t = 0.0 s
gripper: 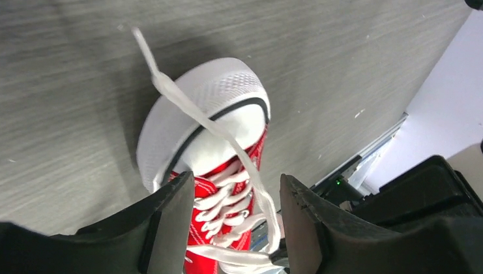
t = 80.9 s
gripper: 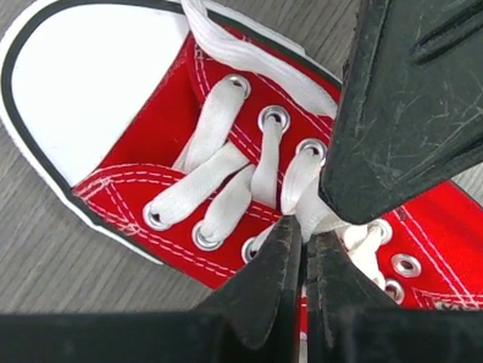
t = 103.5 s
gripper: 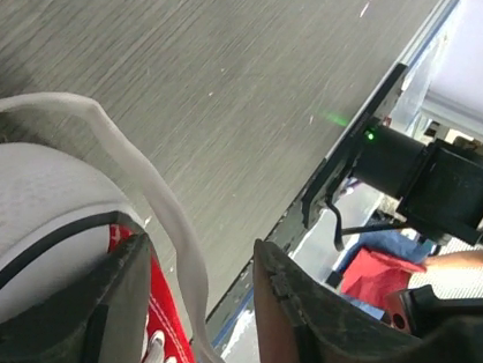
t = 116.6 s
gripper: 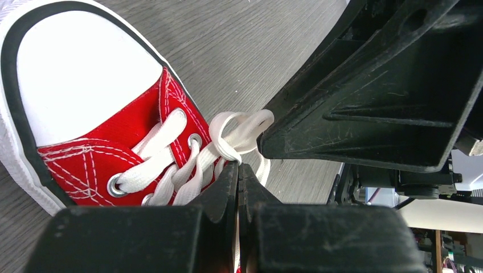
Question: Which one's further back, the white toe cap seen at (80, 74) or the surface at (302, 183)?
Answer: The surface at (302, 183)

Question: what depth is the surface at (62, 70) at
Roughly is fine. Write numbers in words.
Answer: Nine centimetres

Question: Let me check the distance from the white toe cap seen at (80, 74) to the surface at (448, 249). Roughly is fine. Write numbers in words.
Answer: Three hundred fourteen centimetres

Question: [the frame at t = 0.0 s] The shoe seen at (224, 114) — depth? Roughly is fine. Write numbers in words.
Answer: Thirteen centimetres

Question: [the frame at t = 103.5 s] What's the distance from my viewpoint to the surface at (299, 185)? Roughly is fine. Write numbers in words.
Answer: Forty-five centimetres

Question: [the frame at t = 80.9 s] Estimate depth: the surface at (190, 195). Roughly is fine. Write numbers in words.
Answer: Sixteen centimetres

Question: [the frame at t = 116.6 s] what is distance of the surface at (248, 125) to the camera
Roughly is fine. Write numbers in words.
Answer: Thirteen centimetres

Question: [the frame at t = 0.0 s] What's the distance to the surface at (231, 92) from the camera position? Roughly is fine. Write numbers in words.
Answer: Thirteen centimetres

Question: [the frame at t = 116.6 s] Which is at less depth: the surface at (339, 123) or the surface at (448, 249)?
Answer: The surface at (339, 123)

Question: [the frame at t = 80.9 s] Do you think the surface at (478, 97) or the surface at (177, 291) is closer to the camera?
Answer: The surface at (478, 97)

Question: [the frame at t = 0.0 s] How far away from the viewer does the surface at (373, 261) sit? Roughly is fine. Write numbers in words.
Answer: Five centimetres

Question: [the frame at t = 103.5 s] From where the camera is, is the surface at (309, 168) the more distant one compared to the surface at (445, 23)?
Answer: Nope

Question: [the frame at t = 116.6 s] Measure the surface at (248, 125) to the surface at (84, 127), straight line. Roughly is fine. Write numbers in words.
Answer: Seven centimetres

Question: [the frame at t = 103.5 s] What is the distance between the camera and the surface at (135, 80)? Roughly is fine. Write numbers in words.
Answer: Seventeen centimetres

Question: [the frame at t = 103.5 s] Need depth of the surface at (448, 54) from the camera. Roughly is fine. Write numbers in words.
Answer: Seventy-seven centimetres

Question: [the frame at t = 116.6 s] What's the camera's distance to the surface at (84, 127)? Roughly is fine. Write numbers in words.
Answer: Nine centimetres

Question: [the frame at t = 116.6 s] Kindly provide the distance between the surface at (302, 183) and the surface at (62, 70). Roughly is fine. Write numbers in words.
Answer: Twenty-eight centimetres

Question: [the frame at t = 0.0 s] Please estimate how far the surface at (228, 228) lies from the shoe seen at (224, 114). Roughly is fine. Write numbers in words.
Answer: Eleven centimetres

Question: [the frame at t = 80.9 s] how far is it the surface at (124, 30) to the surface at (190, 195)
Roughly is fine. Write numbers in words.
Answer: Six centimetres

